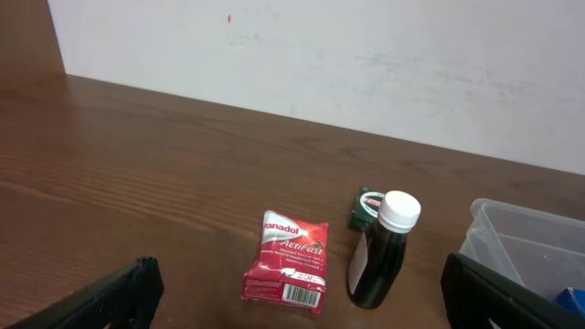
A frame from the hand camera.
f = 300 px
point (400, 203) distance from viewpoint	233 mm
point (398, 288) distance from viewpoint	301 mm
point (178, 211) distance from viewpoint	344 mm
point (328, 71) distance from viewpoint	565 mm
